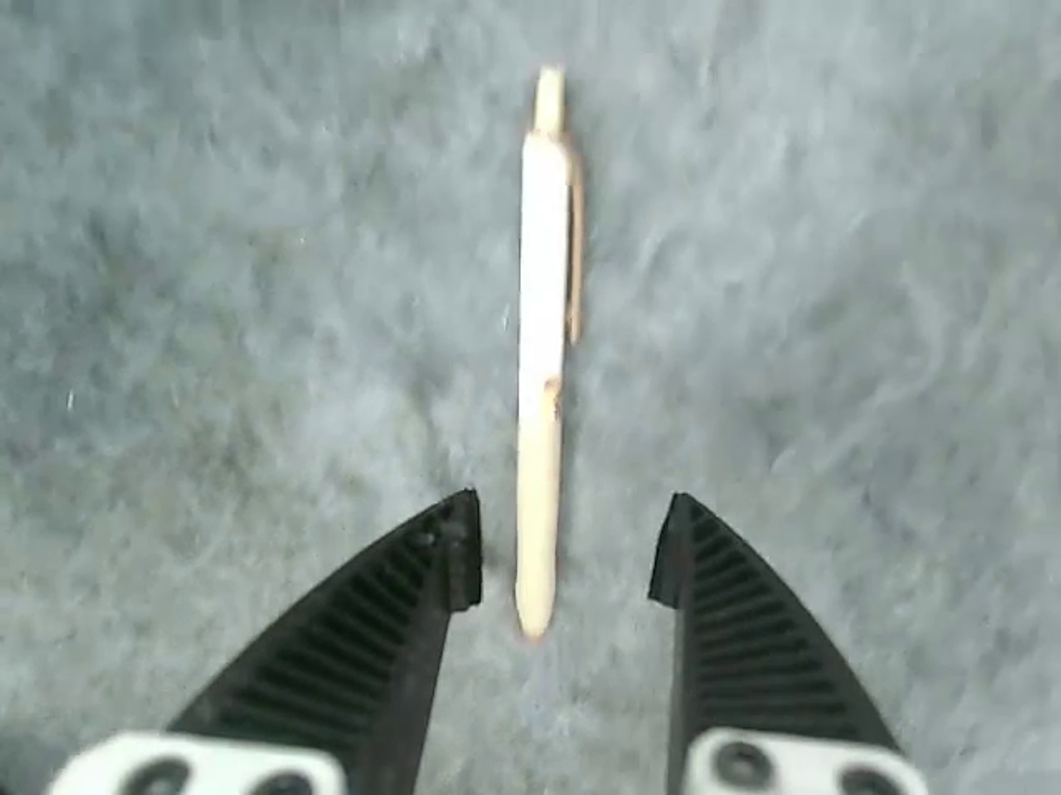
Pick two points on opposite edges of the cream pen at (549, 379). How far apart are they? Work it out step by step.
True size: about 14.8 cm
Opposite edges: (545, 632), (554, 67)
Size in pixels = sqrt((554 - 545)^2 + (632 - 67)^2) = 565 px
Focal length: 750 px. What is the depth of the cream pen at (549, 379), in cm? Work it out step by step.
Depth = focal length * true size / size in pixels = 750 * 14.8 / 565 = 19.6 cm
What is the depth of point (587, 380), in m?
0.192
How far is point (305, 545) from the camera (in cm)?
20.3
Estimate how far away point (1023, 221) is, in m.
0.182
